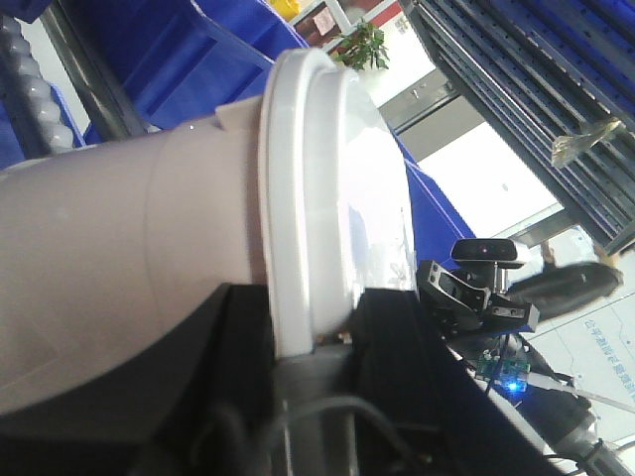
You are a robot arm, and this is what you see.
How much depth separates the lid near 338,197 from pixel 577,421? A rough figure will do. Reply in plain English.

Pixel 577,421 is farther by 342 millimetres.

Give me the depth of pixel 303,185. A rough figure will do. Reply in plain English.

Roughly 107 millimetres from the viewpoint.

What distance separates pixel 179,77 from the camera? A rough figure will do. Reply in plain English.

Looks like 600 millimetres.

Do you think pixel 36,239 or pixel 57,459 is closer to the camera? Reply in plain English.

Pixel 57,459 sits closer.

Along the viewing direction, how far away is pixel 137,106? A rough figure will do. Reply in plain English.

Around 618 millimetres.

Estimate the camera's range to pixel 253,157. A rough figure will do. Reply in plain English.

The depth is 124 millimetres.

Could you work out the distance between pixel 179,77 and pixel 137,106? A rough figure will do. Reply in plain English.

About 67 millimetres.

